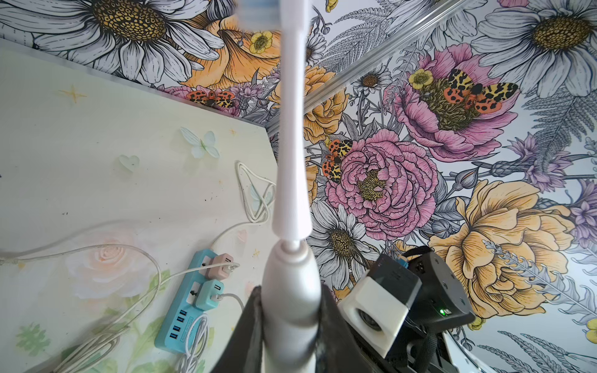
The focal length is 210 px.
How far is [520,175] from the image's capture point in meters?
0.531

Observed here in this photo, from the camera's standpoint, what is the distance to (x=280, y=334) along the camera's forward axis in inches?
2.76

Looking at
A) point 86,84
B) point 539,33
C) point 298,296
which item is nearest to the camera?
point 298,296

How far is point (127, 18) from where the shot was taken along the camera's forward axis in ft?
1.206

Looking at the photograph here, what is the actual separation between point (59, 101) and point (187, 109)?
25.3cm

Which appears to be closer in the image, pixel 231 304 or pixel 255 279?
pixel 231 304

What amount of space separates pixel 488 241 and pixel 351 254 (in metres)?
0.385

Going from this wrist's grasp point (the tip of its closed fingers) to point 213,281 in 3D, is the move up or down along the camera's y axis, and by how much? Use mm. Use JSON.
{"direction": "down", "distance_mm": 120}

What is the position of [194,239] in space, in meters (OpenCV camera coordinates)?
(-0.212, 0.120, 0.455)

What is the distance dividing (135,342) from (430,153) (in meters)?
0.791

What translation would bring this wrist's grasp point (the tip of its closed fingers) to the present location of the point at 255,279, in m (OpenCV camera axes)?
(-0.097, 0.194, 0.455)

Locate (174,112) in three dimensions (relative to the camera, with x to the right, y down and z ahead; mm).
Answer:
(-300, -162, 534)

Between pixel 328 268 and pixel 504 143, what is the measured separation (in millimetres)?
642

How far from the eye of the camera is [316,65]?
0.666 metres

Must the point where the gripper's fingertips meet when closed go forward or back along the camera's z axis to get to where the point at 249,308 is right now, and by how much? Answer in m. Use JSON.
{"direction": "back", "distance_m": 0.026}

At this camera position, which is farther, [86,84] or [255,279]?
[255,279]

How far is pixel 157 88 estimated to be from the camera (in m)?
0.534

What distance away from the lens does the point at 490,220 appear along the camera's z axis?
0.562 metres

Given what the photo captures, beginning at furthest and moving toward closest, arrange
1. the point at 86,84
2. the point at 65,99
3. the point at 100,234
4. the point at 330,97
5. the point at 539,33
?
the point at 330,97 > the point at 539,33 > the point at 86,84 > the point at 65,99 > the point at 100,234

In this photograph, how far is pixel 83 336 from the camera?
0.281 m

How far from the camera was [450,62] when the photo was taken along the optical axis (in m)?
0.604

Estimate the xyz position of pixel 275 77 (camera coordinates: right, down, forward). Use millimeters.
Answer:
(-50, -299, 651)

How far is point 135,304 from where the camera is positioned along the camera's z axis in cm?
31.8

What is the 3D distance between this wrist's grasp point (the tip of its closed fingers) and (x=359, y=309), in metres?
0.079

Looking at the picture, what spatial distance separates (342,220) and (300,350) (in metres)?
0.748

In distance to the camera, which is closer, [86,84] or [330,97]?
[86,84]

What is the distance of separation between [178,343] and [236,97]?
0.600 m
